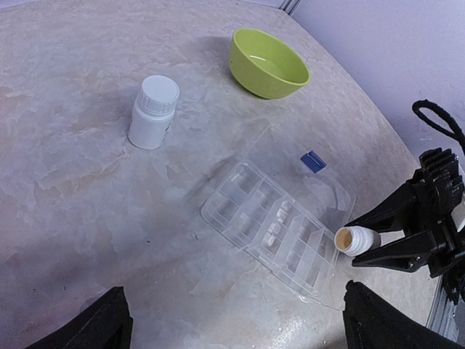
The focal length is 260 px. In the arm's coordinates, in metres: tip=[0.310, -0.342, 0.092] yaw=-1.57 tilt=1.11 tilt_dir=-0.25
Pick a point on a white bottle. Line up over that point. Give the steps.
White bottle: pixel (157, 97)
Going straight down, the gripper lands at: (182, 311)
Offset right in the image ≈ -0.045 m
Offset up in the image ≈ 0.127 m
Image right, in the arm's axes = (cos(yaw), sin(yaw)) = (cos(-1.57), sin(-1.57)) = (0.001, -1.000)
Image up, in the arm's axes = (-sin(yaw), cos(yaw)) = (1.000, 0.001)
Move = offset right × image right + offset up × image up = -0.045 × (0.001, -1.000) + 0.127 × (1.000, 0.001) = (0.127, 0.045) m
Target = tip + move = (0.310, -0.342) + (0.127, 0.045) = (0.437, -0.297) m
Length of the move = √(0.127² + 0.045²) = 0.135 m
Already lined up (within 0.02 m)? 0.135 ≥ 0.02, so no
